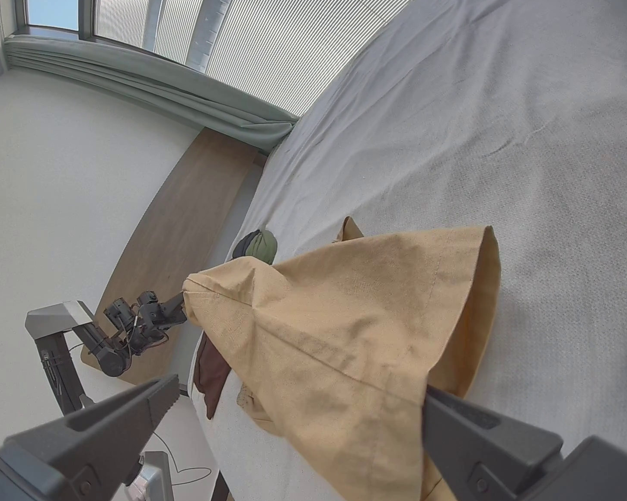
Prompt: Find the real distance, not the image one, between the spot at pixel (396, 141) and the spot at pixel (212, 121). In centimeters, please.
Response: 124.0

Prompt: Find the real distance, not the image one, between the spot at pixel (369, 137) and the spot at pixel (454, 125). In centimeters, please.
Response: 18.5

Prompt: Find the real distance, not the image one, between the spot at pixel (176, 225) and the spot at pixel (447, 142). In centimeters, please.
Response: 112.9

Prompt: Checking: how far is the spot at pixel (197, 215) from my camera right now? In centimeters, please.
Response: 106.1

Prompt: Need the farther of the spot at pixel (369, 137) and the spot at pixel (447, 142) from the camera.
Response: spot at pixel (369, 137)

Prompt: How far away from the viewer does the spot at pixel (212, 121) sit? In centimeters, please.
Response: 112.8

